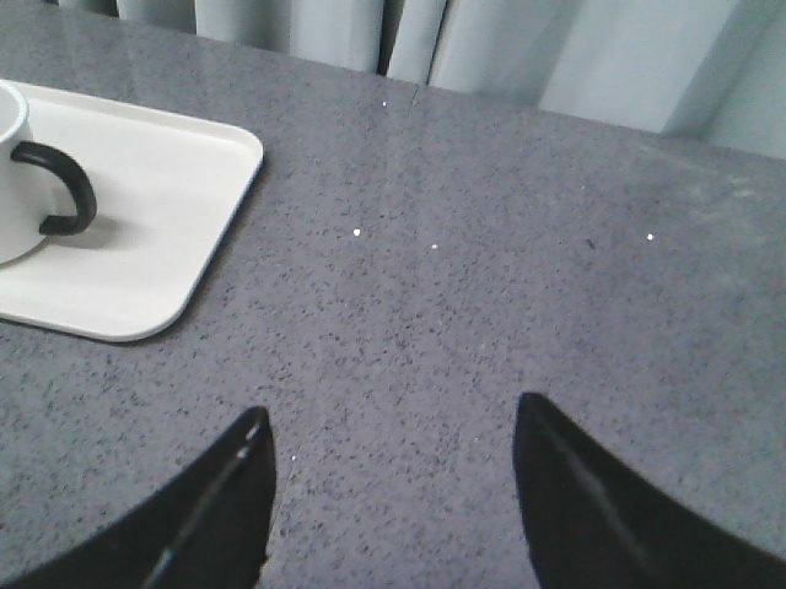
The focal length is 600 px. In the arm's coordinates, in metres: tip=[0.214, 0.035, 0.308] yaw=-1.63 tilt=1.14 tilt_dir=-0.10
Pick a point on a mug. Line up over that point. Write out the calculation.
Mug: pixel (28, 207)
Spot straight below the gripper: below the picture
Error right in the picture ≈ -0.209 m
Error up in the picture ≈ 0.228 m
Picture right, in the arm's axes = (cos(yaw), sin(yaw)) = (cos(-1.63), sin(-1.63)) = (-0.059, -0.998)
Picture up, in the arm's axes = (-sin(yaw), cos(yaw)) = (0.998, -0.059)
Move = error right · picture right + error up · picture up = -0.209 · (-0.059, -0.998) + 0.228 · (0.998, -0.059) = (0.240, 0.195) m
Target = tip + move = (0.214, 0.035) + (0.240, 0.195) = (0.454, 0.230) m
Length of the move = √(0.240² + 0.195²) = 0.309 m
Lined up to begin with (within 0.02 m)? 0.309 ≥ 0.02, so no
